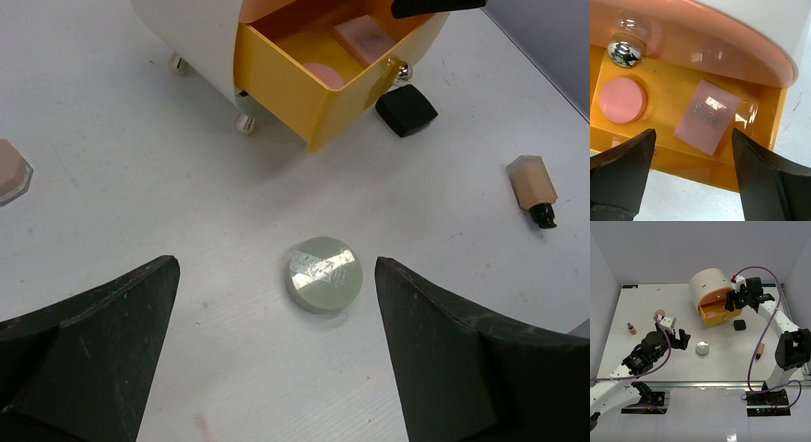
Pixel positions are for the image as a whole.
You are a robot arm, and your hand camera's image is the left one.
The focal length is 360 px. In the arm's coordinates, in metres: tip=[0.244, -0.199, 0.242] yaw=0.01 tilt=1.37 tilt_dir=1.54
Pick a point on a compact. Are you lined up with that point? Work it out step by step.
Compact: pixel (323, 274)
Going straight down, the gripper lands at: (238, 348)
Gap right in the picture ≈ 0.078 m
Gap up in the picture ≈ 0.068 m
Picture right, in the arm's axes = (cos(yaw), sin(yaw)) = (cos(0.01), sin(0.01)) = (1.000, 0.010)
Picture up, in the arm's axes = (-sin(yaw), cos(yaw)) = (-0.010, 1.000)
Move = gap right * picture right + gap up * picture up = 0.078 * (1.000, 0.010) + 0.068 * (-0.010, 1.000) = (0.077, 0.069) m
New position = tip + move = (0.244, -0.199) + (0.077, 0.069) = (0.321, -0.130) m
Length of the move = sqrt(0.077^2 + 0.069^2) = 0.103 m
Lined up (within 0.02 m)? 0.103 >= 0.02, so no
